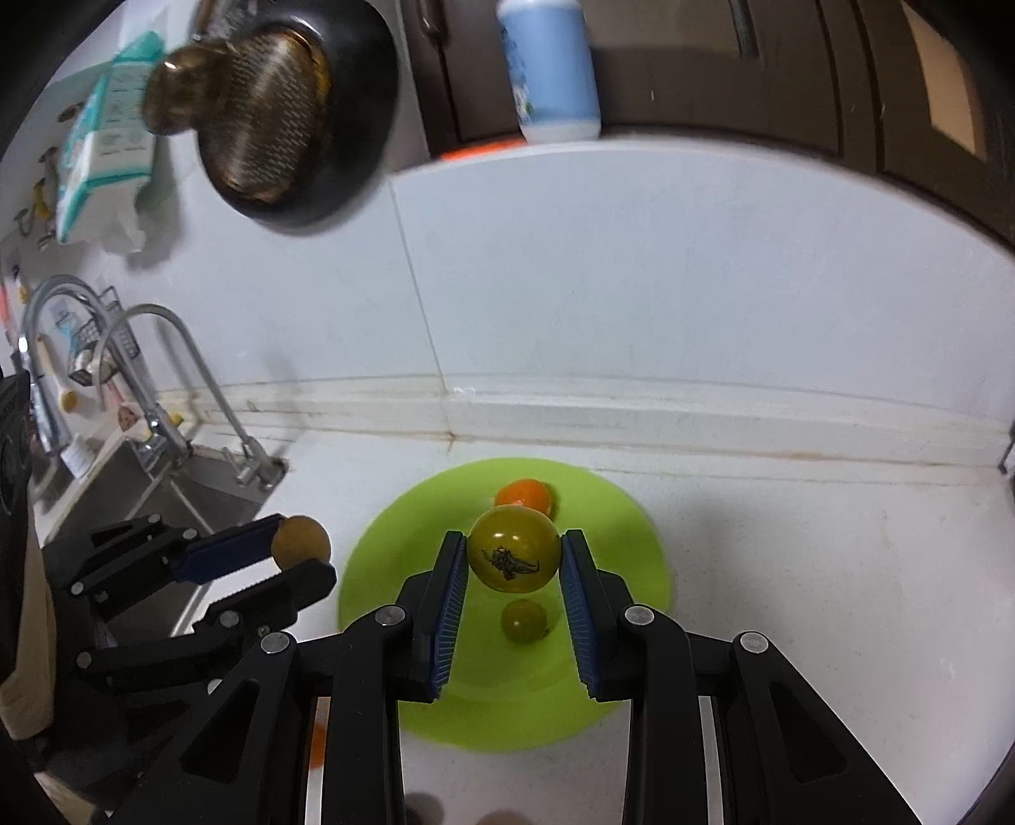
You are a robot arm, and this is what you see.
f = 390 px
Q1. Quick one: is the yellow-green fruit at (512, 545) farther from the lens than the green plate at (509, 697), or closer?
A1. closer

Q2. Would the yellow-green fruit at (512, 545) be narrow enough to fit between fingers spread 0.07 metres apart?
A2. Yep

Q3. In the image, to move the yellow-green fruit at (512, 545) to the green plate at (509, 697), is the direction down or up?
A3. down

